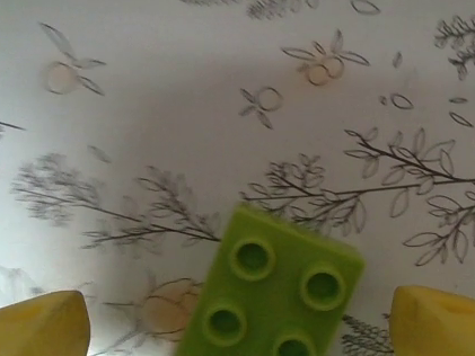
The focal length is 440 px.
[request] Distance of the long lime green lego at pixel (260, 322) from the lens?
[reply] About 10.0 cm
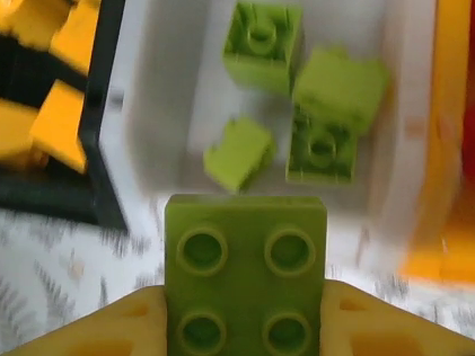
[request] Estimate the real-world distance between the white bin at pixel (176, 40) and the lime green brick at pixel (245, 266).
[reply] About 15.3 cm
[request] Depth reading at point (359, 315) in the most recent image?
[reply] About 7.8 cm
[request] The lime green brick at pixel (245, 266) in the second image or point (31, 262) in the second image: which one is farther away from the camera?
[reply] Point (31, 262) in the second image
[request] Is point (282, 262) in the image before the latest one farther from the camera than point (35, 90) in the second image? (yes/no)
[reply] No
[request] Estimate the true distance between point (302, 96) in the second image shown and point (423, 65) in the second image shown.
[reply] About 4.6 cm
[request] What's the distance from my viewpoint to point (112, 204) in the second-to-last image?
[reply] About 11.1 cm
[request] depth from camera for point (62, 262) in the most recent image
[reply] About 25.5 cm
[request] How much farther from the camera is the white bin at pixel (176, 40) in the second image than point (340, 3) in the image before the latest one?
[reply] 10.8 cm
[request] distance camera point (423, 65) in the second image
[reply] About 15.1 cm
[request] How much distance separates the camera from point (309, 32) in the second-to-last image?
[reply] About 10.1 cm
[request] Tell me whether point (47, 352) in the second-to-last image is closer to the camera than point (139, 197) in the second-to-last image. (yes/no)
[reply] Yes
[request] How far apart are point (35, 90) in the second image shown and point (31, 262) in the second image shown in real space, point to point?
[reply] About 10.3 cm
